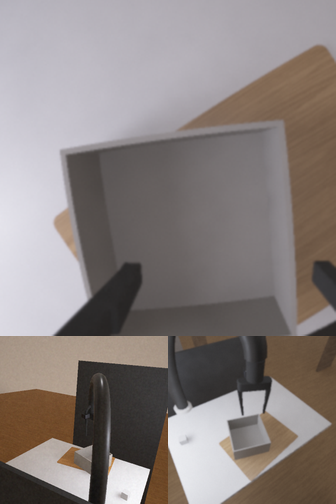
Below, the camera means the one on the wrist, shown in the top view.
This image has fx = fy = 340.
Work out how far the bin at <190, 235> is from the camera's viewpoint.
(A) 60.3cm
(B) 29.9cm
(B)
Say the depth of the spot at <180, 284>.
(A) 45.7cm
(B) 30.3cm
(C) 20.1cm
(B)
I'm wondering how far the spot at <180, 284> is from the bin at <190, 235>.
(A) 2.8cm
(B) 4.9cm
(B)
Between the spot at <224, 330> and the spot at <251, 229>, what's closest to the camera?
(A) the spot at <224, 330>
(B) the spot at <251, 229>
(A)
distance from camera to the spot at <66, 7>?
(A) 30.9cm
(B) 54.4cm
(A)
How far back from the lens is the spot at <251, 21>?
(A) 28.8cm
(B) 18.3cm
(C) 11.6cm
(A)
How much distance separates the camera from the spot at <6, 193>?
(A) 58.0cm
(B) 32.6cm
(B)
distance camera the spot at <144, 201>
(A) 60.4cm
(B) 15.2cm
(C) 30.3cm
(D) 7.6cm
(C)
